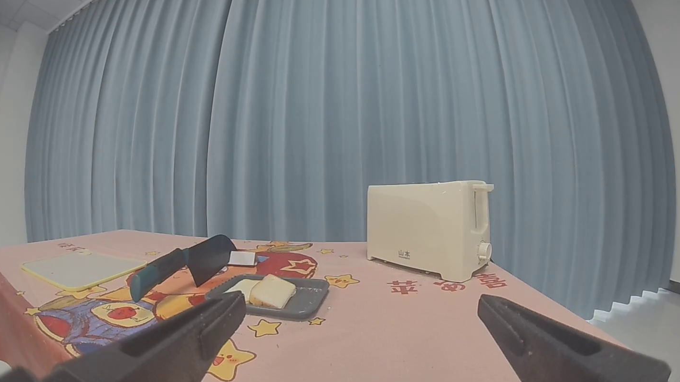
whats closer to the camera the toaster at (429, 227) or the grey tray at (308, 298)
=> The closer one is the grey tray.
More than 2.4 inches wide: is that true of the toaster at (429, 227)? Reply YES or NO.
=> YES
